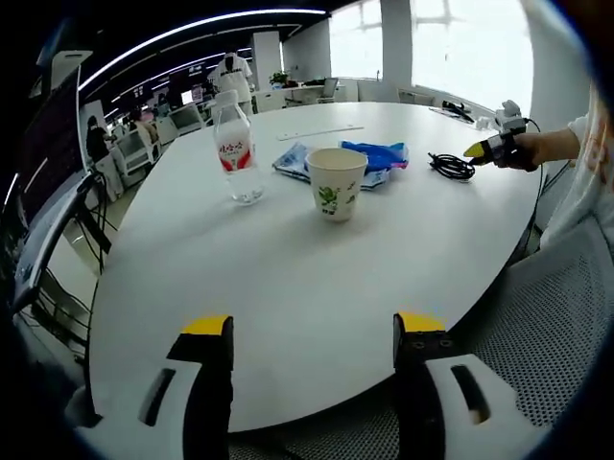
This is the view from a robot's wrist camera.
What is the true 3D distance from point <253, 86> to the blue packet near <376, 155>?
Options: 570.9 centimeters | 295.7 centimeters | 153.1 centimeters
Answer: 570.9 centimeters
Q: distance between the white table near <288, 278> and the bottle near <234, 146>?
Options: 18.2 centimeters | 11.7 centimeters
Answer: 18.2 centimeters
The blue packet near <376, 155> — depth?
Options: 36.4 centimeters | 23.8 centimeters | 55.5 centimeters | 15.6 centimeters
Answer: 36.4 centimeters
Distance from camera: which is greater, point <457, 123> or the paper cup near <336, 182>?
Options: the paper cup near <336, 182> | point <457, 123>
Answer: point <457, 123>
